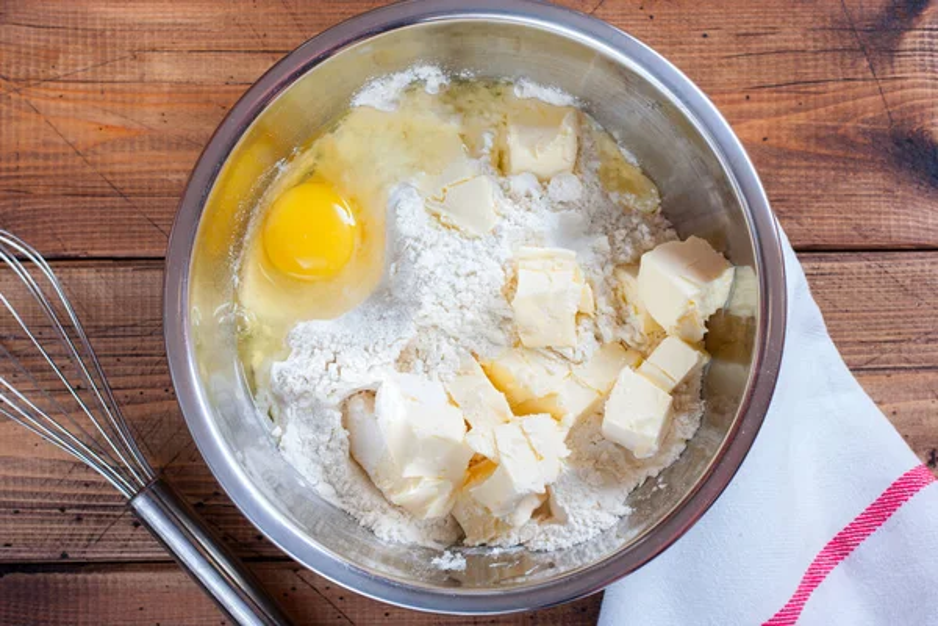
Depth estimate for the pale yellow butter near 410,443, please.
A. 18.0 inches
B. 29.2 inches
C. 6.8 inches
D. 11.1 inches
A
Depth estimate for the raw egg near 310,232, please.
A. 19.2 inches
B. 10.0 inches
A
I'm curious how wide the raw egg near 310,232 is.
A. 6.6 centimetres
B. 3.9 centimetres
B
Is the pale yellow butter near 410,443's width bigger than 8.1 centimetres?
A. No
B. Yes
A
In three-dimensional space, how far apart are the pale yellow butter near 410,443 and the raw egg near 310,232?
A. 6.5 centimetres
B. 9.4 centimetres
B
